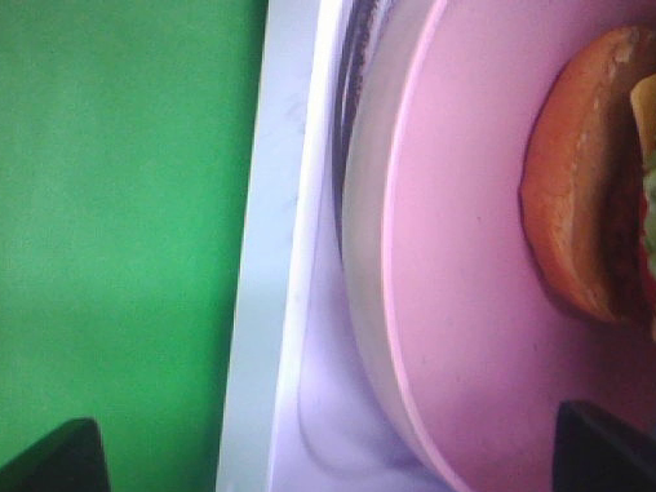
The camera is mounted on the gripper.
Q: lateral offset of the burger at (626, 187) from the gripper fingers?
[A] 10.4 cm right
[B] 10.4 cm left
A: A
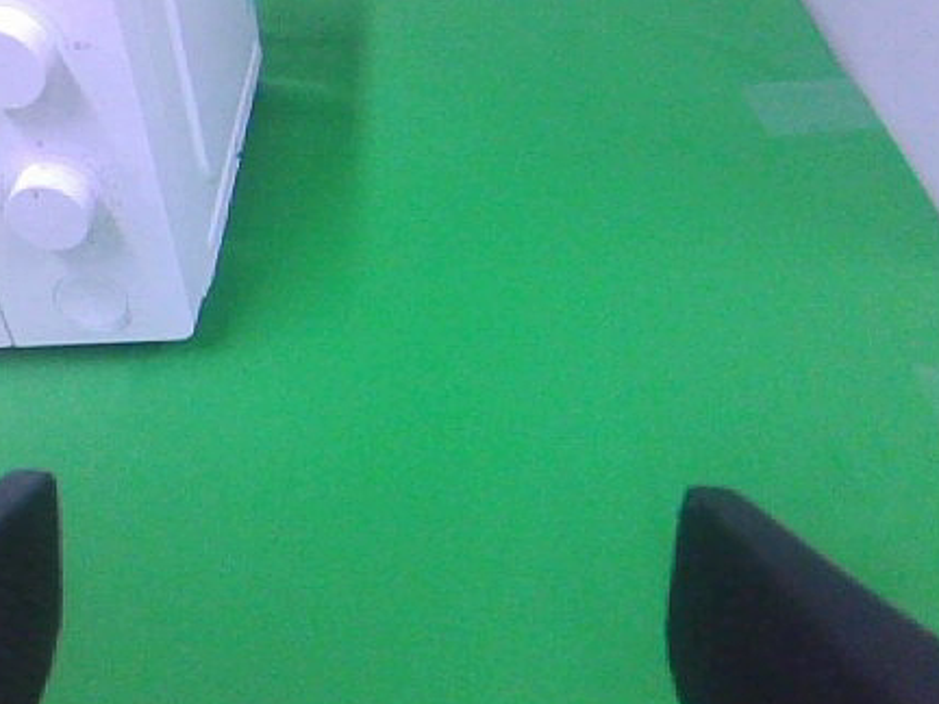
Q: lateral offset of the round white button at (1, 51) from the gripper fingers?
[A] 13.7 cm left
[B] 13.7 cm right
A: A
